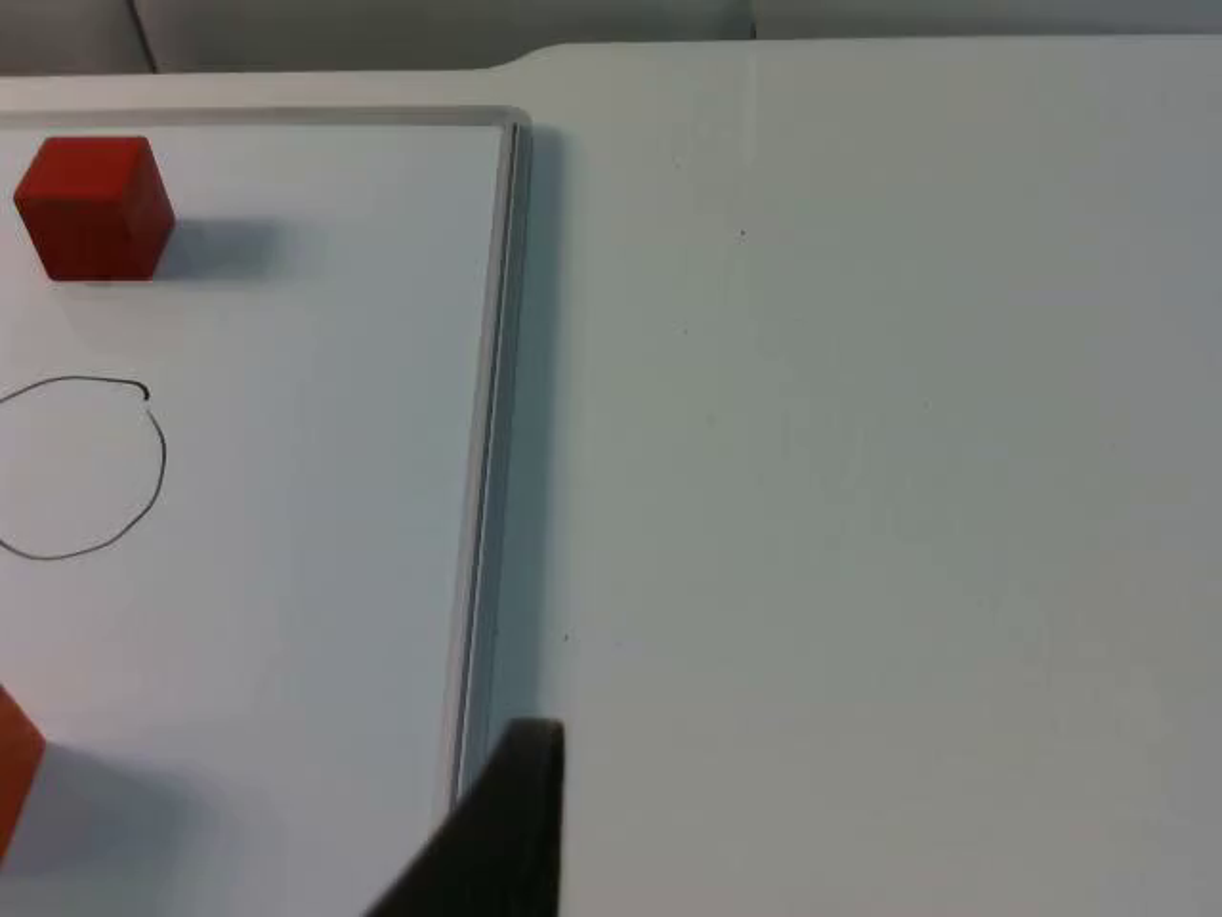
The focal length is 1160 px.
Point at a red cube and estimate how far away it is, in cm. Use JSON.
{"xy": [90, 201], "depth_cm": 54.0}
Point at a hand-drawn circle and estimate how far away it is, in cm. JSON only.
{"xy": [142, 505], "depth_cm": 48.3}
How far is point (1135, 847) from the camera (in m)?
0.388
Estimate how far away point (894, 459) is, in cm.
50.0
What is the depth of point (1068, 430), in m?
0.510
